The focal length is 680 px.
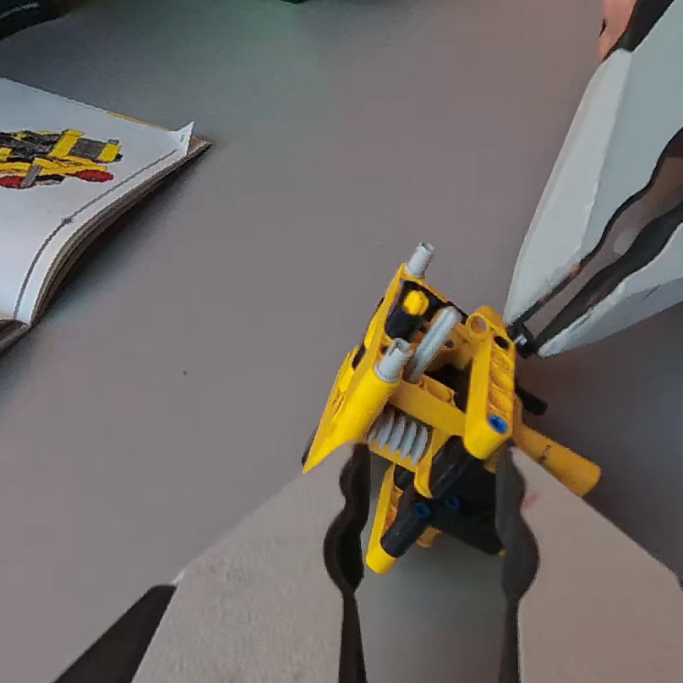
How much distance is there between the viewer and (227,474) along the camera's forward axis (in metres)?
0.204

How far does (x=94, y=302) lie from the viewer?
0.255 metres

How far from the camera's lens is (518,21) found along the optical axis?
1.355 ft

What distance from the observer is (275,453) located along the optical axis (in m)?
0.210

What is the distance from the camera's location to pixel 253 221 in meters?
0.288

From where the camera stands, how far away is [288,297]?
0.259 meters

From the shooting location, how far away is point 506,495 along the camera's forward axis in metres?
0.119

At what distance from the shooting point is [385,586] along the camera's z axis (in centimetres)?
17.6

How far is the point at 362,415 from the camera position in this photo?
14.3 centimetres
